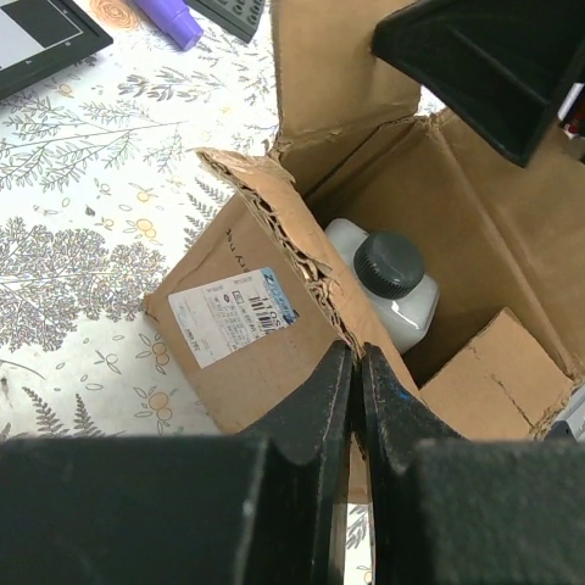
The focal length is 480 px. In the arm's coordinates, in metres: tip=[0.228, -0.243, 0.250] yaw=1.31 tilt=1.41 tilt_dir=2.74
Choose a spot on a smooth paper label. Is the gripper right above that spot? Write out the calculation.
Smooth paper label: pixel (227, 313)
Going straight down, the gripper lands at: (139, 450)
Error right in the image ≈ -0.007 m, after correcting for the viewing angle (in raw pixels, the point is right of the landing spot)
Error up in the image ≈ 0.048 m
Image right, in the arm's axes = (cos(yaw), sin(yaw)) = (cos(1.31), sin(1.31)) = (0.258, 0.966)
Image up, in the arm's axes = (-sin(yaw), cos(yaw)) = (-0.966, 0.258)
Move = error right * image right + error up * image up = -0.007 * (0.258, 0.966) + 0.048 * (-0.966, 0.258) = (-0.048, 0.006) m
Goal = tip + move = (0.228, -0.243) + (-0.048, 0.006) = (0.180, -0.237) m
Length of the move = sqrt((-0.048)^2 + 0.006^2) = 0.048 m
Lined up (within 0.02 m)? 0.048 >= 0.02, so no
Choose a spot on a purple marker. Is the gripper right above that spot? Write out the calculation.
Purple marker: pixel (185, 35)
Going straight down, the gripper lands at: (139, 450)
Error right in the image ≈ -0.042 m, after correcting for the viewing angle (in raw pixels, the point is right of the landing spot)
Error up in the image ≈ 0.345 m
Image right, in the arm's axes = (cos(yaw), sin(yaw)) = (cos(1.31), sin(1.31)) = (0.258, 0.966)
Image up, in the arm's axes = (-sin(yaw), cos(yaw)) = (-0.966, 0.258)
Move = error right * image right + error up * image up = -0.042 * (0.258, 0.966) + 0.345 * (-0.966, 0.258) = (-0.344, 0.048) m
Goal = tip + move = (0.228, -0.243) + (-0.344, 0.048) = (-0.116, -0.195) m
Length of the move = sqrt((-0.344)^2 + 0.048^2) = 0.347 m
Lined up (within 0.02 m)? 0.347 >= 0.02, so no
